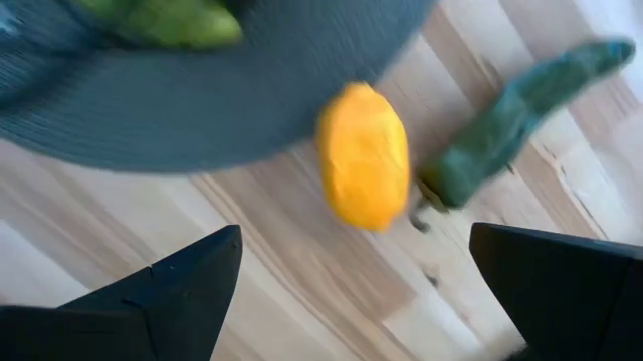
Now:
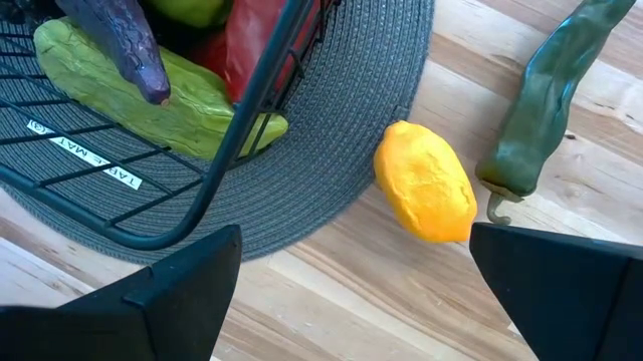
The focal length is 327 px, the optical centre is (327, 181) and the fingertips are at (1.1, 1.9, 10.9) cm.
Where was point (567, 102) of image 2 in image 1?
[526, 135]
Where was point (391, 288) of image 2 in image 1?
[289, 256]
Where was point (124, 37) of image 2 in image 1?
out of view
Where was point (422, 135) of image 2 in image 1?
[384, 112]
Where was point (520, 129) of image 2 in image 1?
[476, 144]
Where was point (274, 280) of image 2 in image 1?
[162, 202]
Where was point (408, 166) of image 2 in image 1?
[356, 138]
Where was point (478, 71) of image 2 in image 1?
[461, 68]
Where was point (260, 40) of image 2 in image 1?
out of view
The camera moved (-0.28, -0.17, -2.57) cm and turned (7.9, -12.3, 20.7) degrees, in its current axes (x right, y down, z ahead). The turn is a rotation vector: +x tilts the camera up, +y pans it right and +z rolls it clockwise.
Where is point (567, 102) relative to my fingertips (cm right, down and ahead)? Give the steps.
Same point in image 1: (526, 135)
Lens distortion: small
Corrected for the turn = (526, 135) rotated by (-7.9, 12.3, -20.7) degrees = (602, 86)
Shift in x = 602 - 567 = 35 px
Pixels from centre = 602 - 327 = 275 px
Depth = (focal length * move right - pixels from centre * move ahead) / shift = (327 * (-0.28) - 275 * (-2.57)) / 35 = (-91.56 - (-706.75)) / 35 = 615.19 / 35 = 17.6 cm
Right of the camera: about 13.1 cm
Down from the camera: about -4.3 cm
From the fingertips = (right, down, depth) - fingertips = (13.1, -4.3, 17.6) - (1.1, 1.9, 10.9) = (12.0, -6.2, 6.7) cm
Is that point where the fingertips would close? no
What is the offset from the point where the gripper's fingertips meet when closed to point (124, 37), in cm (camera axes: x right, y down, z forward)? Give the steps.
Same point in image 1: out of view, so can't triangulate
Estimated depth: about 12.9 cm
Right of the camera: about -8.1 cm
Down from the camera: about -5.8 cm
From the fingertips = (right, down, depth) - fingertips = (-8.1, -5.8, 12.9) - (1.1, 1.9, 10.9) = (-9.2, -7.7, 2.0) cm
Is that point where the fingertips would close? no
